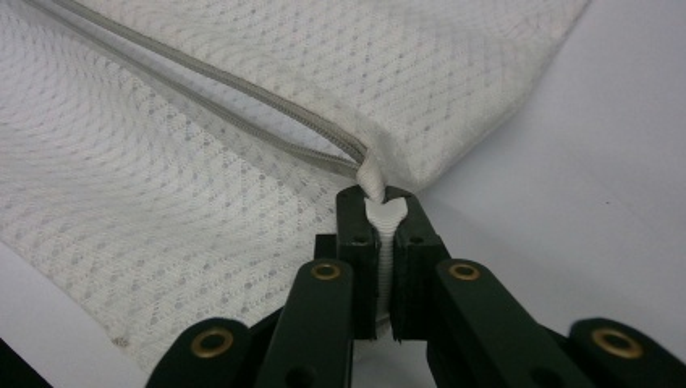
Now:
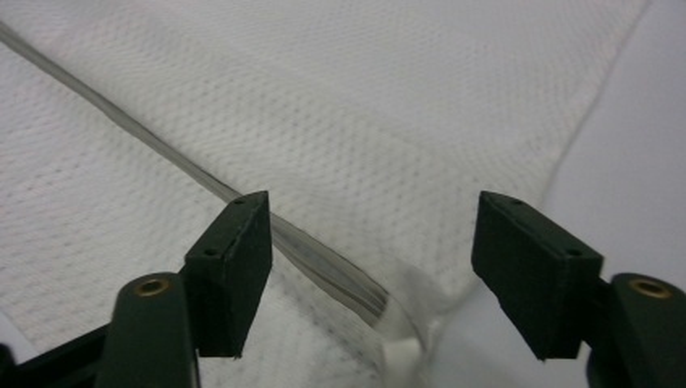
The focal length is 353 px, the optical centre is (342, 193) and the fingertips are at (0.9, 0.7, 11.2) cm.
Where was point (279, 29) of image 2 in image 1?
out of view
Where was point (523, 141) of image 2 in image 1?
[521, 18]
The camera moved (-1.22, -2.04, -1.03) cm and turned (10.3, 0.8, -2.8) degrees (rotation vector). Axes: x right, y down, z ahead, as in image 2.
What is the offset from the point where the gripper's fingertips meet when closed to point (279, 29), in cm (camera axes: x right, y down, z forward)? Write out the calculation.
In image 1: out of view, so can't triangulate
Depth by eye: about 24.8 cm
Right of the camera = (x - centre x) * depth / focal length = (279 - 342) * 24.8 / 353 = -4.4 cm
Down from the camera = (y - centre y) * depth / focal length = (29 - 193) * 24.8 / 353 = -11.5 cm
From the fingertips = (right, down, depth) - fingertips = (-4.4, -11.5, 24.8) - (0.9, 0.7, 11.2) = (-5.3, -12.2, 13.6) cm
Between the fingers? no
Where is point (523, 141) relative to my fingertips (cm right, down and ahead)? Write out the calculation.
In image 1: (521, 18)
Lens distortion: small
With the camera's turn undone = (521, 18) rotated by (-10.3, -0.8, 2.8) degrees = (510, 100)
Parallax in y = 100 - 141 = -41 px
Pixels from centre = 100 - 193 = -93 px
Depth = (focal length * move down - pixels from centre * move ahead) / parallax = (353 * (-2.04) - (-93) * (-1.03)) / (-41) = (-720.12 - 95.79) / (-41) = -815.91 / (-41) = 19.9 cm
Right of the camera = (x - centre x) * depth / focal length = (523 - 342) * 19.9 / 353 = 10.2 cm
Down from the camera = (y - centre y) * depth / focal length = (141 - 193) * 19.9 / 353 = -2.9 cm
From the fingertips = (right, down, depth) - fingertips = (10.2, -2.9, 19.9) - (0.9, 0.7, 11.2) = (9.3, -3.6, 8.7) cm
Between the fingers? no
